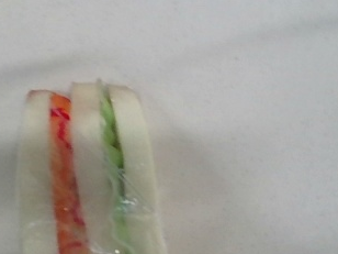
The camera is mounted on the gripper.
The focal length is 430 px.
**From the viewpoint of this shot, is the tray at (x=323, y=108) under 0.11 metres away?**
No

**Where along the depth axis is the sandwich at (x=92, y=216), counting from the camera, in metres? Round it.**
0.14 metres

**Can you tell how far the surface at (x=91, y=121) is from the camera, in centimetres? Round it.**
14 centimetres

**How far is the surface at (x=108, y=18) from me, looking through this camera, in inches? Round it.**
7 inches

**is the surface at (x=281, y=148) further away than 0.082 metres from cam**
Yes

